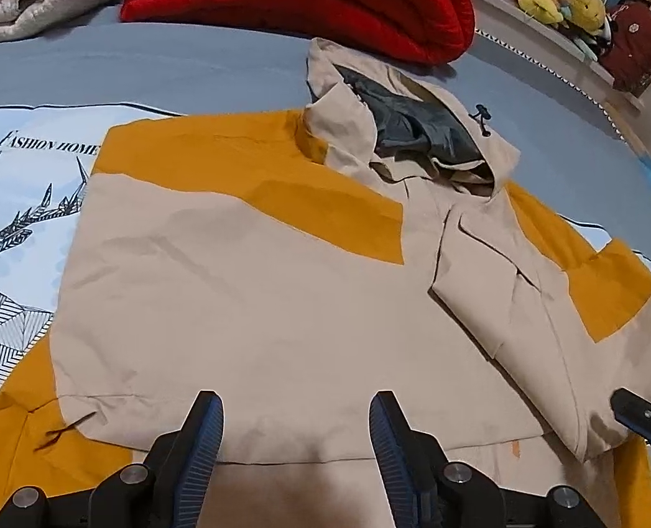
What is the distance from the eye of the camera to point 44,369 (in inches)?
6.99

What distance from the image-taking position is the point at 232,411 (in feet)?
0.672

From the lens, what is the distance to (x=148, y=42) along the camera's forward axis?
429mm

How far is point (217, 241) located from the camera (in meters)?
0.251

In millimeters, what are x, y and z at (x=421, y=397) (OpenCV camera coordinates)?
(68, 90, 247)

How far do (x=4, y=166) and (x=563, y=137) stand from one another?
914mm

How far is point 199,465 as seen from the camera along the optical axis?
0.086 metres

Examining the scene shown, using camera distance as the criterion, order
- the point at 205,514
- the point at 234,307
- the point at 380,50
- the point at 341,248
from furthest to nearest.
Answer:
the point at 380,50, the point at 341,248, the point at 234,307, the point at 205,514

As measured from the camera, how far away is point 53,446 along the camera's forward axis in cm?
16.0

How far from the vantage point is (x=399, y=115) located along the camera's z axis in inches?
14.96

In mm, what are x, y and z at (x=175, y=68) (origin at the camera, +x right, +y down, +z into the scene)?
(-179, -248, 406)

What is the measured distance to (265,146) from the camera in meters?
0.337

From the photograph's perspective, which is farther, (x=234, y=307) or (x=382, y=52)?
(x=382, y=52)

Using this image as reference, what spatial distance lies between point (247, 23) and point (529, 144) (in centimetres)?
49.8

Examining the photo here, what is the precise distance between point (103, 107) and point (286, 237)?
0.875 feet

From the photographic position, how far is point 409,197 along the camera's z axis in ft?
1.164

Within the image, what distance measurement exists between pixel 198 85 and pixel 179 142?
161 mm

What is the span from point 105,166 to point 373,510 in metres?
0.316

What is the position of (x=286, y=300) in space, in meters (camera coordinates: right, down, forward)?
(-0.026, 0.024, 0.253)

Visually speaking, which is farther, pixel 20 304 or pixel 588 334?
pixel 588 334

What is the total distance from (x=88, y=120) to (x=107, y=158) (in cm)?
11.0

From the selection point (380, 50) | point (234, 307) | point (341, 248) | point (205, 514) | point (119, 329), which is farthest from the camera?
point (380, 50)

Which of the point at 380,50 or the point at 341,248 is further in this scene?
the point at 380,50
